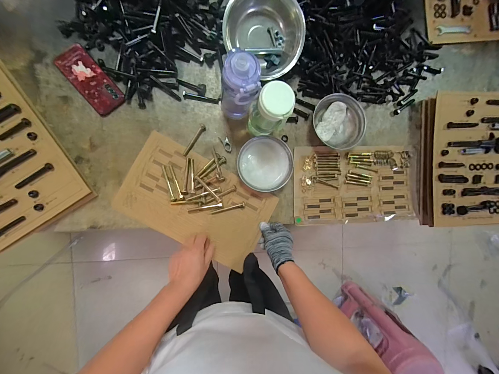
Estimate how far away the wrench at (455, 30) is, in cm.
67.0
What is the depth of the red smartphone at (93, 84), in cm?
54.3
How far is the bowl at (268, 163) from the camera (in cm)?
58.6
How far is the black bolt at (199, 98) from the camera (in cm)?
58.0
